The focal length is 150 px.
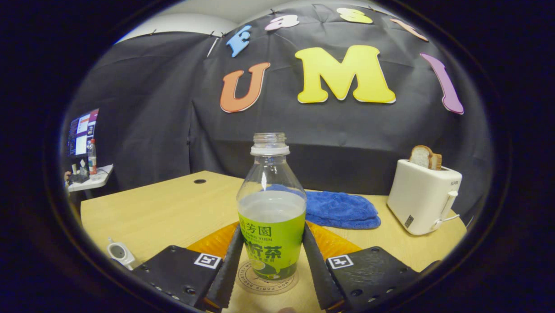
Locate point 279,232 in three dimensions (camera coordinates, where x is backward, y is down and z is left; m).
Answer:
(-0.085, 0.059, -0.001)

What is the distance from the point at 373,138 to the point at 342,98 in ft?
0.533

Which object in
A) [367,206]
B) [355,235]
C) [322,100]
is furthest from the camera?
[322,100]

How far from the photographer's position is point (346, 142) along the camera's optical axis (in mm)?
371

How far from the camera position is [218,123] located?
0.638 meters

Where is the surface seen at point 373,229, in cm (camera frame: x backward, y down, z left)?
(-20.8, 16.7, -19.7)

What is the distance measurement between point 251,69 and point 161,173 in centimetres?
80.1

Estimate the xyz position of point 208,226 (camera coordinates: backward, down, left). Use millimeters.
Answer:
(-234, 158, 139)

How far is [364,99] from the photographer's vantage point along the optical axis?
0.334 metres

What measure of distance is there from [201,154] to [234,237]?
747mm

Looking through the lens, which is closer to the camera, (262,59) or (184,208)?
(184,208)

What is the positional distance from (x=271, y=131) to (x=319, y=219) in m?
0.358

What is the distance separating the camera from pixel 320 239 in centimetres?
8.7

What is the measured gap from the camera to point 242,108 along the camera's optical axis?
0.569m

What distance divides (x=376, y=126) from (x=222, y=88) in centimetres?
73.6

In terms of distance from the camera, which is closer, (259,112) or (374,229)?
(374,229)

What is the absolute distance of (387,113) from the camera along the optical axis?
0.986 feet

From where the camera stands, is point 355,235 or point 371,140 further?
point 371,140

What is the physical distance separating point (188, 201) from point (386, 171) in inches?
22.42

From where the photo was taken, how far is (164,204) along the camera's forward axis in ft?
0.977

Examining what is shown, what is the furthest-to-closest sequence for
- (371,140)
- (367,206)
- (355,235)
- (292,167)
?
(292,167), (371,140), (367,206), (355,235)

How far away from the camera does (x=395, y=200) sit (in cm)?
24.6

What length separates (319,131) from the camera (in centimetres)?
41.3
